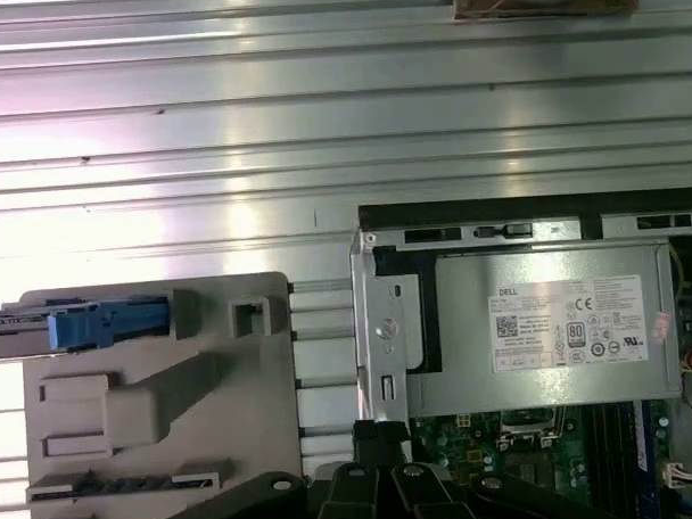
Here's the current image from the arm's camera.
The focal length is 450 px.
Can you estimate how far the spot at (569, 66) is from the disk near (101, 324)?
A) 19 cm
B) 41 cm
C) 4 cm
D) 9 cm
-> B
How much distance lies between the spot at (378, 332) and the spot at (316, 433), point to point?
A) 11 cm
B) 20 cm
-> B
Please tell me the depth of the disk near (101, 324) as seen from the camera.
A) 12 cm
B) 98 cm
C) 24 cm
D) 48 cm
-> C
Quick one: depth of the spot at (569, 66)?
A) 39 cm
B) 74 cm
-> A
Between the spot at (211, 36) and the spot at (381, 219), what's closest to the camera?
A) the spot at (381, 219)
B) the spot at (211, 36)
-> A
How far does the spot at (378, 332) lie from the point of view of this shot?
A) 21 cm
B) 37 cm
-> A
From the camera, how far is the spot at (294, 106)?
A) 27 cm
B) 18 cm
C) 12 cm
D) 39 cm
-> D
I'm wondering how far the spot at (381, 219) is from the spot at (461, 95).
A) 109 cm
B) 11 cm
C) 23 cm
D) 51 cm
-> C
